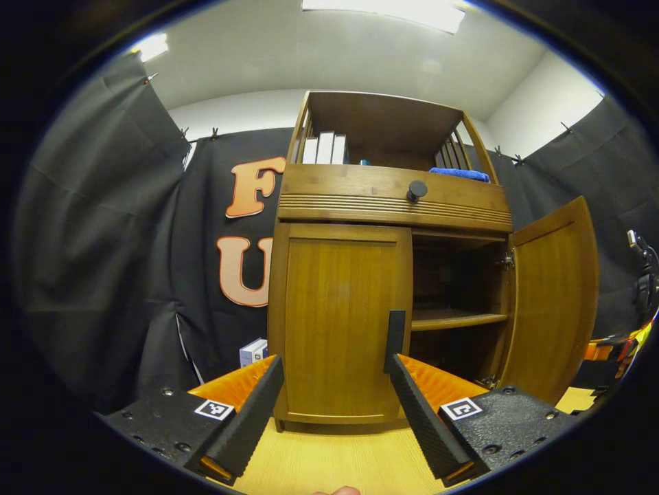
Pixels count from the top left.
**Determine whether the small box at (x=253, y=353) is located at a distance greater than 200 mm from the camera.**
yes

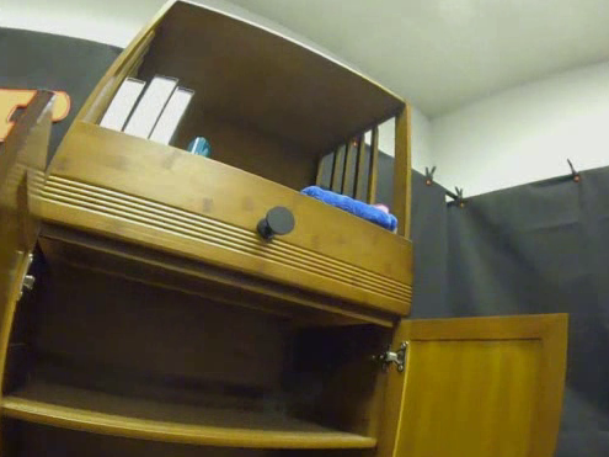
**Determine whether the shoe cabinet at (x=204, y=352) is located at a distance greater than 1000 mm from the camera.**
no

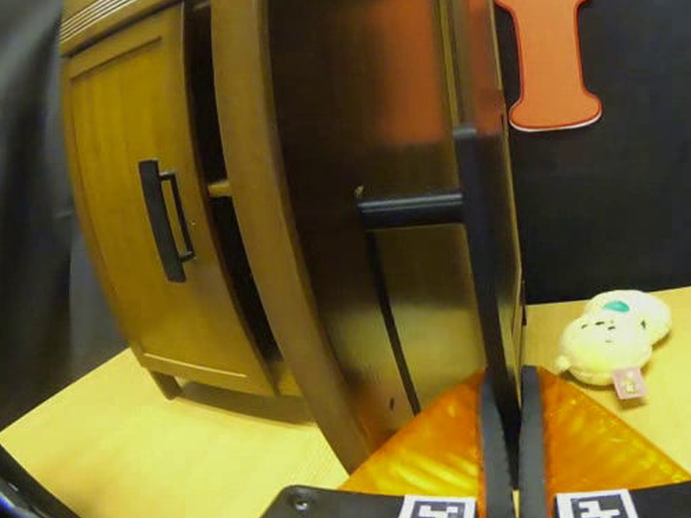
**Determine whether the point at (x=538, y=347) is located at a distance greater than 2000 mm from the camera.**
no

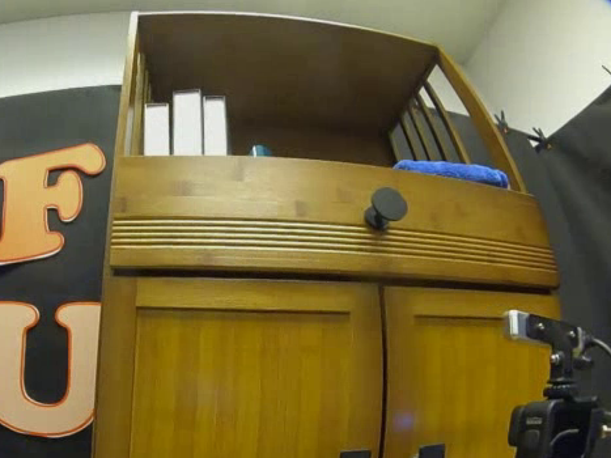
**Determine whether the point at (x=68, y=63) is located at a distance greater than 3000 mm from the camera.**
no

